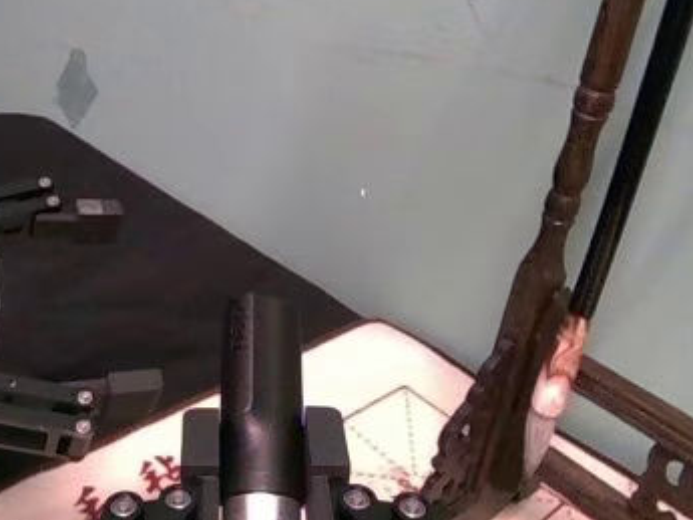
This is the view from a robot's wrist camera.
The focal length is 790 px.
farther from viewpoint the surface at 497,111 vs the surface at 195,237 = surface at 195,237
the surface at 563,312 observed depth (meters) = 0.299
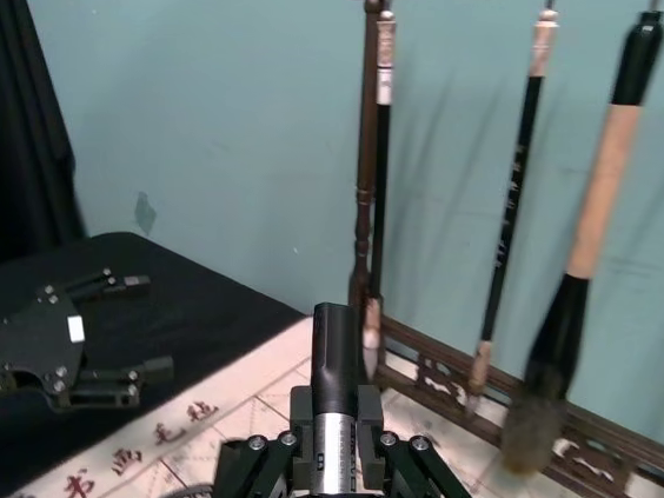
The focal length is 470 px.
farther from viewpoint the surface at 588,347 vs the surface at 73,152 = surface at 73,152
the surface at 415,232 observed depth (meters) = 0.441
